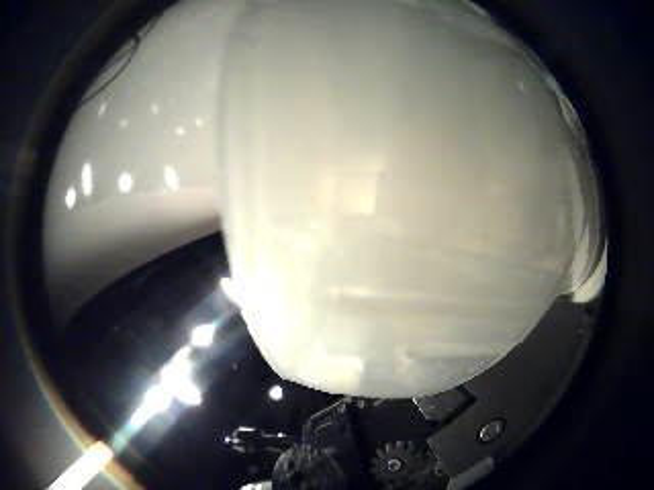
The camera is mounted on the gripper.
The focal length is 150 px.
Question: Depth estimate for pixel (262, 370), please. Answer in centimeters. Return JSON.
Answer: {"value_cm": 241.1}

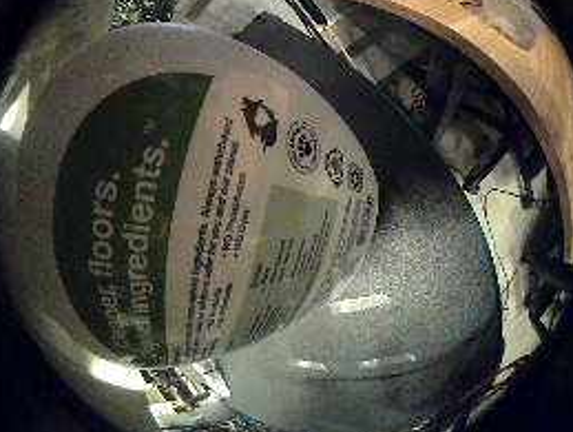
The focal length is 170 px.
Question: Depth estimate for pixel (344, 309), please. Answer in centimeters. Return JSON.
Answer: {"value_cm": 12.3}

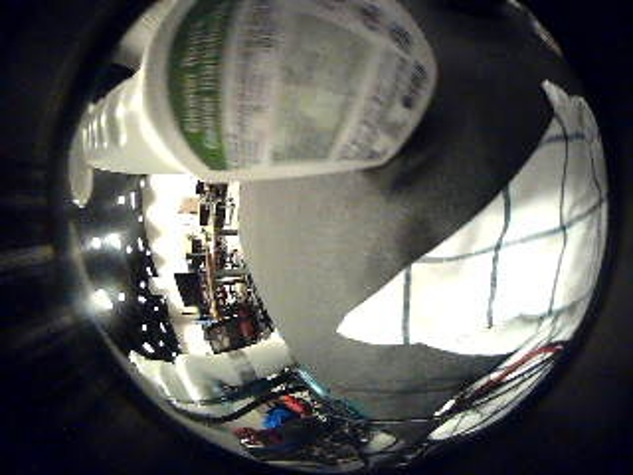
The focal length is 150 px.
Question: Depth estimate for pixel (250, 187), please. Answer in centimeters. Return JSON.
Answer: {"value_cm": 33.5}

